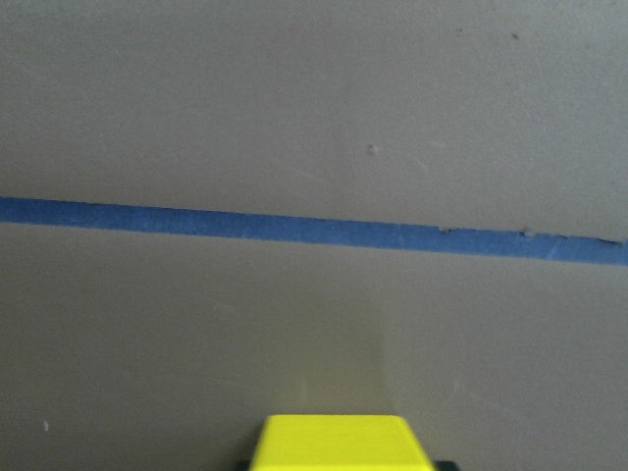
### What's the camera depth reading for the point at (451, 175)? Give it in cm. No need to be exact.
18

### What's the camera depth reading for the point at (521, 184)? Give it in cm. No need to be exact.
17

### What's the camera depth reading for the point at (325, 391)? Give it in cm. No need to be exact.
17

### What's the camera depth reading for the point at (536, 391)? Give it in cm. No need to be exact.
17

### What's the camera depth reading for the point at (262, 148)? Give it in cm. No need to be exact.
18

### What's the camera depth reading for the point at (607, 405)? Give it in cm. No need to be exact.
17

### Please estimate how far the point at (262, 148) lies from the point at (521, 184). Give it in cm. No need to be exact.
10

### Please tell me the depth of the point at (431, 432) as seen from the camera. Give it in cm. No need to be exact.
17

